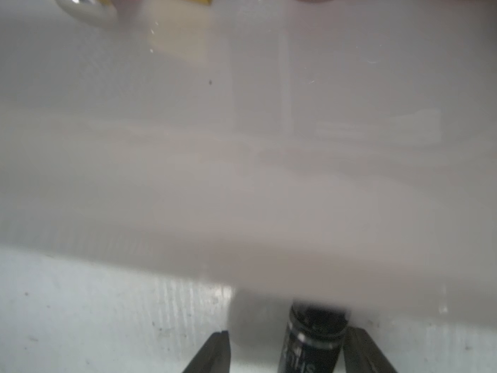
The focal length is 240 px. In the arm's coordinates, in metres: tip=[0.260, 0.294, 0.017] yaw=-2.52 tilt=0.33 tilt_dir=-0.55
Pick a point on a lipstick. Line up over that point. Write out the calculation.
Lipstick: pixel (308, 365)
Spot straight below the gripper: (283, 341)
Gap right in the picture ≈ 0.009 m
Gap up in the picture ≈ -0.001 m
Picture right, in the arm's axes = (cos(yaw), sin(yaw)) = (cos(-2.52), sin(-2.52)) = (-0.813, -0.582)
Picture up, in the arm's axes = (-sin(yaw), cos(yaw)) = (0.582, -0.813)
Move = gap right × picture right + gap up × picture up = 0.009 × (-0.813, -0.582) + (-0.001) × (0.582, -0.813) = (-0.008, -0.004) m
New position = tip + move = (0.260, 0.294) + (-0.008, -0.004) = (0.252, 0.290) m
Length of the move = √((-0.008)² + (-0.004)²) = 0.009 m
Lined up to begin with (within 0.02 m)? 0.009 < 0.02, so yes
